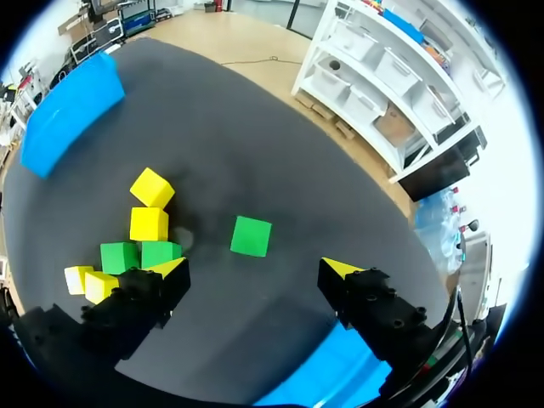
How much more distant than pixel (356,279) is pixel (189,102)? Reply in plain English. In this image, pixel (189,102) is behind pixel (356,279) by roughly 146 mm.
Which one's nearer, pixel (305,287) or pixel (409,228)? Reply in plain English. Looking at pixel (305,287) and pixel (409,228), the camera sits closer to pixel (305,287).
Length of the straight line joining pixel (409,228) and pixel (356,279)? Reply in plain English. Going straight from pixel (409,228) to pixel (356,279) covers 237 mm.
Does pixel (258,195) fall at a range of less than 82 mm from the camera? No.
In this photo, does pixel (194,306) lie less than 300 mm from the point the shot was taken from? Yes.
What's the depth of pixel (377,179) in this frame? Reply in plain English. The photo places pixel (377,179) at a depth of 1119 mm.
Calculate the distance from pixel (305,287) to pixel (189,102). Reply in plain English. The distance separating pixel (305,287) and pixel (189,102) is roughly 275 mm.
